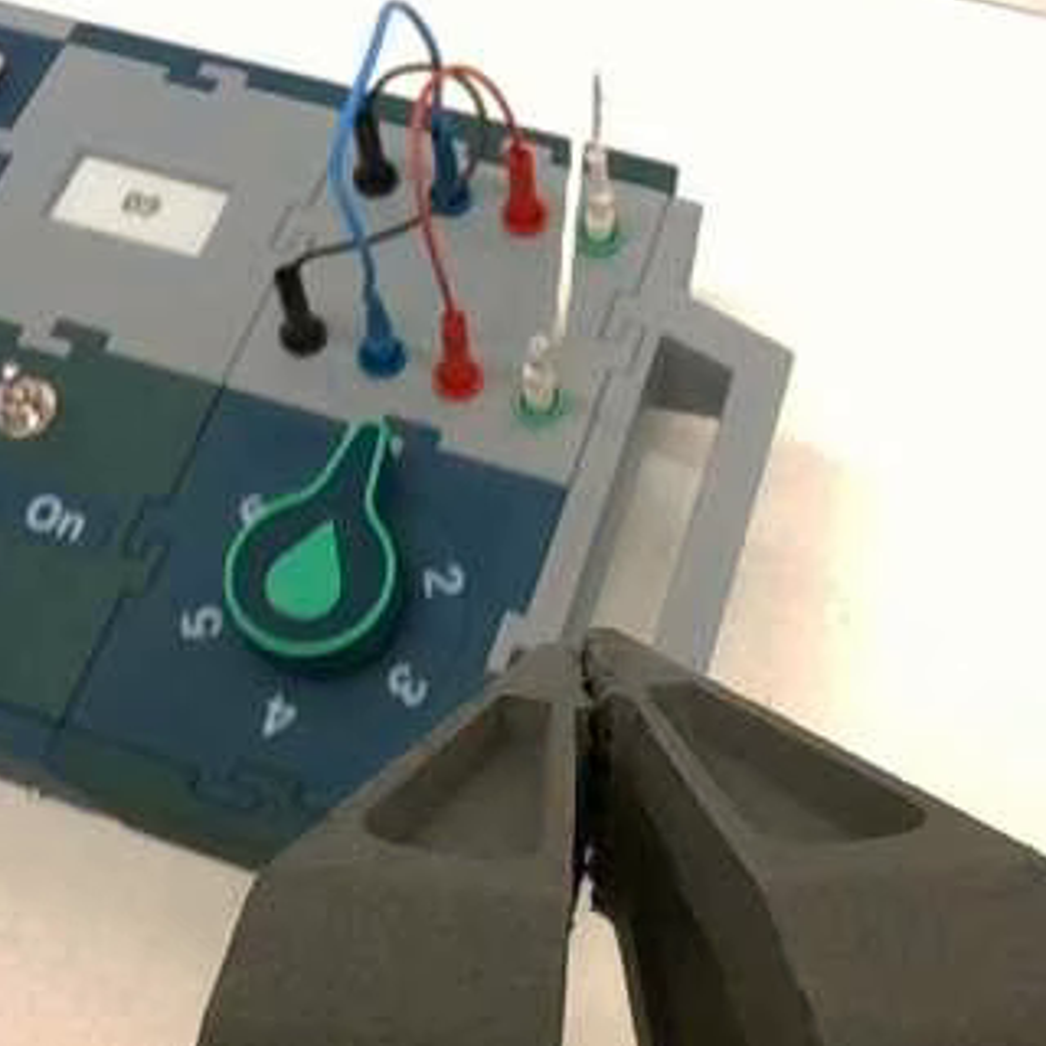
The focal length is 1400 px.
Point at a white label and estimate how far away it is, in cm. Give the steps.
Pixel: (119, 197)
Endpoints: (65, 185), (213, 226)
Size in the image = sqrt((213 - 65)**2 + (226 - 185)**2) = 154 px
Actual size ~ 4.8 cm
Distance from the camera = focal length * actual size / size in the image = 1400 * 4.8 / 154 = 43.6 cm
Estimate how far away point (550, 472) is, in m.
0.37
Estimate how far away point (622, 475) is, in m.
0.38
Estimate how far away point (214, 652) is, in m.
0.35
